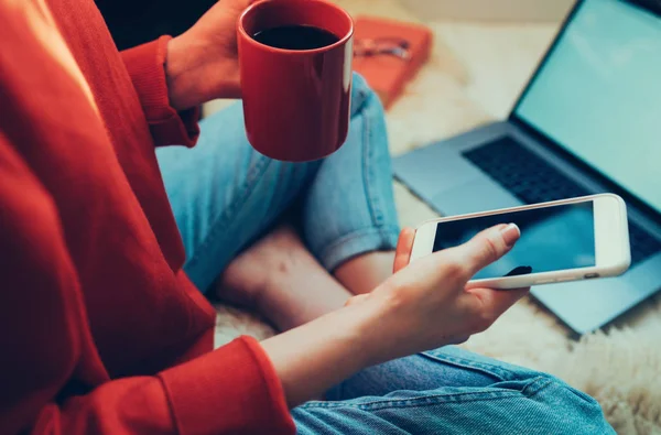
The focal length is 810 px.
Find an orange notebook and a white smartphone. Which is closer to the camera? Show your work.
Orange notebook: pixel (389, 54), depth ≈ 87.7 cm
White smartphone: pixel (543, 240), depth ≈ 53.3 cm
Comparison: 53.3 < 87.7
Closer: white smartphone
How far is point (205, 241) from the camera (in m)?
0.63
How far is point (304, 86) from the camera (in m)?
0.46
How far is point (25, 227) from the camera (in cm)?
38.1
